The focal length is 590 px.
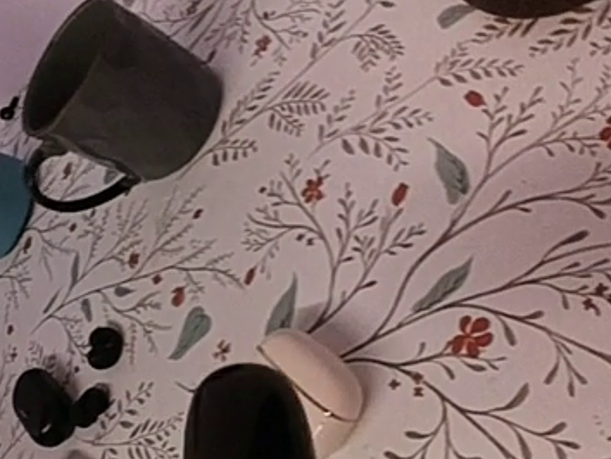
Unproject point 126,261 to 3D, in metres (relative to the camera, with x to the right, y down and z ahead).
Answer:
(-0.110, 0.019, 0.351)

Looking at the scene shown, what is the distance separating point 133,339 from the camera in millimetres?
321

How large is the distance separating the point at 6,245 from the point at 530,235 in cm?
43.5

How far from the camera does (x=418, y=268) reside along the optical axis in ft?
0.731

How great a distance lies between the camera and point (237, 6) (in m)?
0.367

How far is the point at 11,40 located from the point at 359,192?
1.571 ft

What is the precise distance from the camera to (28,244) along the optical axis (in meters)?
0.459

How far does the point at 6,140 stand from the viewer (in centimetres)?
59.0

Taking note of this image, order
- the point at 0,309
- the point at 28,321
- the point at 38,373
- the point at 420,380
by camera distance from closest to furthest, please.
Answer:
the point at 420,380
the point at 38,373
the point at 28,321
the point at 0,309

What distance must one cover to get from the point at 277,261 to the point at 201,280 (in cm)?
5.1

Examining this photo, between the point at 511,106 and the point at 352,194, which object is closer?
the point at 511,106

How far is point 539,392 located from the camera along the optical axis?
0.178 meters

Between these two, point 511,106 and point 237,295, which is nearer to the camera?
point 511,106

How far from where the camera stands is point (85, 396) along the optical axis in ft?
1.063

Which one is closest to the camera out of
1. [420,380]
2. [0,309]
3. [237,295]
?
[420,380]

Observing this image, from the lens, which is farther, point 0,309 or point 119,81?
point 0,309

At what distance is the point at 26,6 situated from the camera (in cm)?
50.9

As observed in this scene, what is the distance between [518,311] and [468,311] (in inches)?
0.76

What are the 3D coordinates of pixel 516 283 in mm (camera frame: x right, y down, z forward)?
(74, 18, 195)

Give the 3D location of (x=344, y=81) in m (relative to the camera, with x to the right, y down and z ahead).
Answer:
(0.019, -0.072, 0.281)

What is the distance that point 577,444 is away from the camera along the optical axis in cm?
16.3

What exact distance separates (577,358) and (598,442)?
2.8 cm

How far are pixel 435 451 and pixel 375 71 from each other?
0.558 feet
